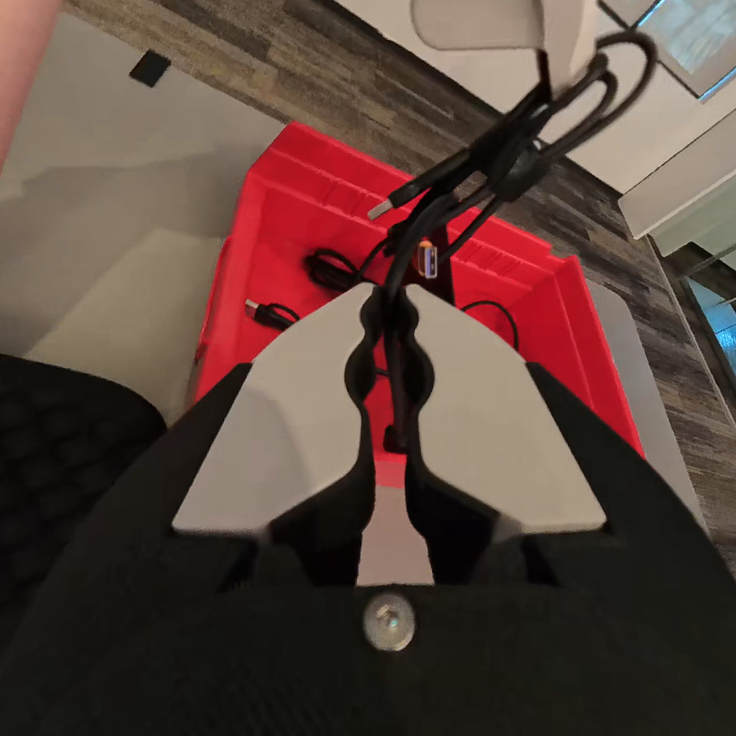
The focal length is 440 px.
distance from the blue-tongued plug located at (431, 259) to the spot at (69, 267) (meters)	0.222
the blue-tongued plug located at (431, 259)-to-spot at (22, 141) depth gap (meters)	0.075
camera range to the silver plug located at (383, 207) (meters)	0.194
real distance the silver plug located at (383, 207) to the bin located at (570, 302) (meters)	0.257
